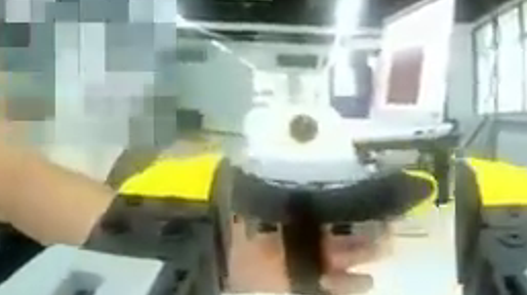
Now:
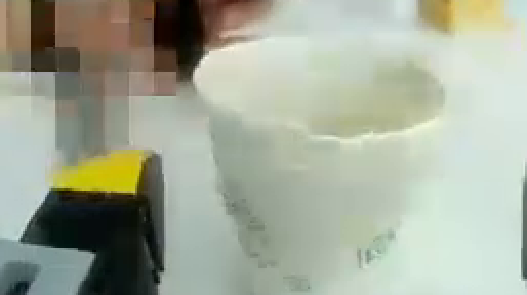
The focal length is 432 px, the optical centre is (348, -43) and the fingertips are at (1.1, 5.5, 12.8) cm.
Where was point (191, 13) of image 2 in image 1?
[314, 250]
